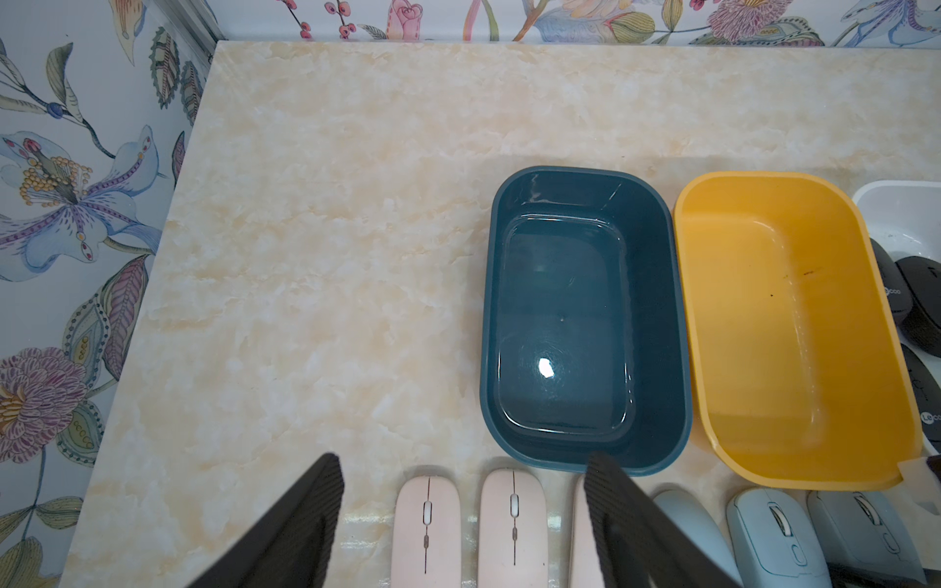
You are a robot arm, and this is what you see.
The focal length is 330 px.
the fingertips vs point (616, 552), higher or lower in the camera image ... Higher
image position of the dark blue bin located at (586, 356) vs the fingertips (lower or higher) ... Higher
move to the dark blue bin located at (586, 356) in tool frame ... Right: 0.118 m, down: 0.115 m, forward: 0.198 m
